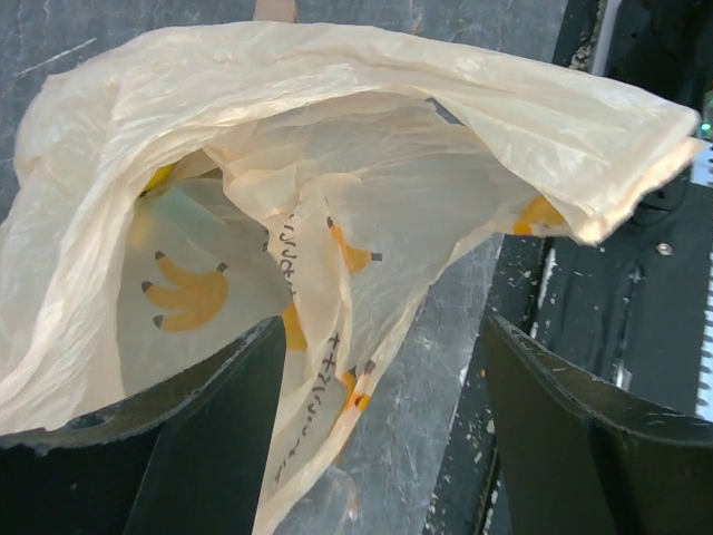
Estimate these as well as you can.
Which of the spot at (245, 258) or the spot at (7, 64) is the shorter distance from the camera? Return JSON.
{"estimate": "spot at (245, 258)"}

Can you measure the spot at (245, 258) to the spot at (531, 114)? In metres, please. Return JSON.
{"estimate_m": 0.233}

Say the depth of the spot at (173, 493). In metres, please. Return JSON.
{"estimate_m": 0.074}

The spot at (224, 256) — depth? In metres, please. Return JSON.
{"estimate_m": 0.346}

Could you check which is nearer to the camera, the spot at (185, 398) or the spot at (272, 359)? Return JSON.
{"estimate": "spot at (185, 398)"}

